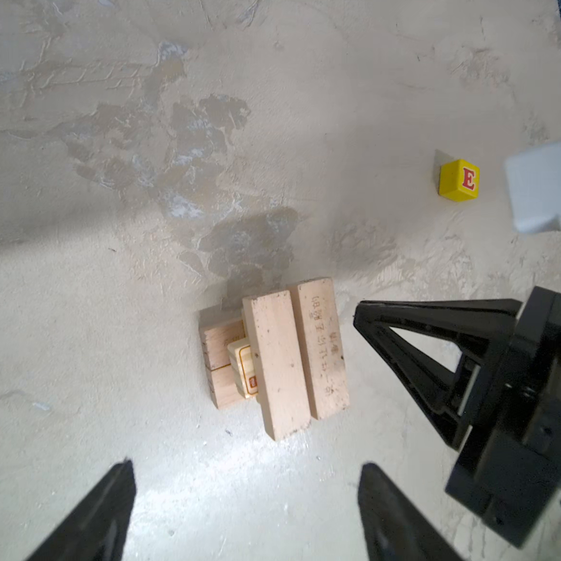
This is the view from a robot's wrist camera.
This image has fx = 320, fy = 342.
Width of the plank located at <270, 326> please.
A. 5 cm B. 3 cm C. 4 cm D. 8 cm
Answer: B
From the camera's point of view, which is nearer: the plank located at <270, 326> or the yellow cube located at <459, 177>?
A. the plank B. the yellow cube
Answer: A
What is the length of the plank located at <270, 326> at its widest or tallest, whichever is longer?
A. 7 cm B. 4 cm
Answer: A
